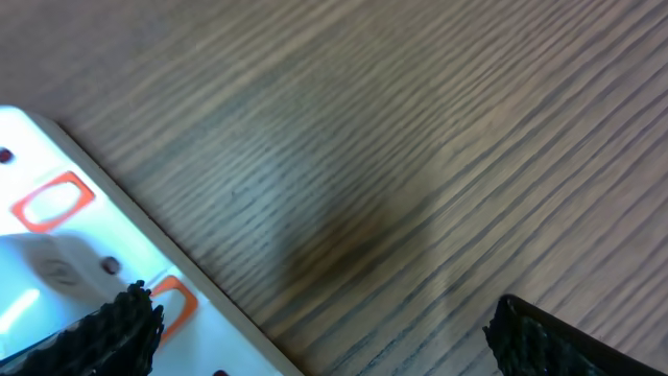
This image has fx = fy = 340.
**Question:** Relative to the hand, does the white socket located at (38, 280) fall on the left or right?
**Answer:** left

